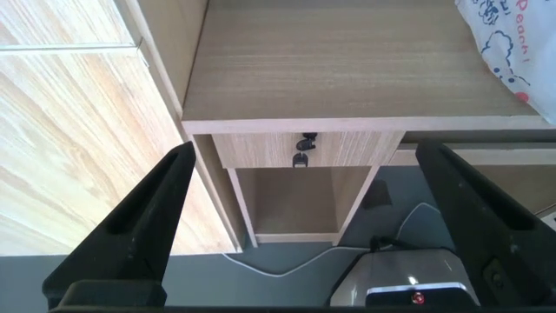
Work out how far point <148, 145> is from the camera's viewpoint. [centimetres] Looking through the camera, point <148, 145> is about 41.6 cm away.
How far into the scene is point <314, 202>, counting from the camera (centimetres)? Looking through the camera, point <314, 202> is about 96.2 cm away.
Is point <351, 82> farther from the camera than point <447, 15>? No
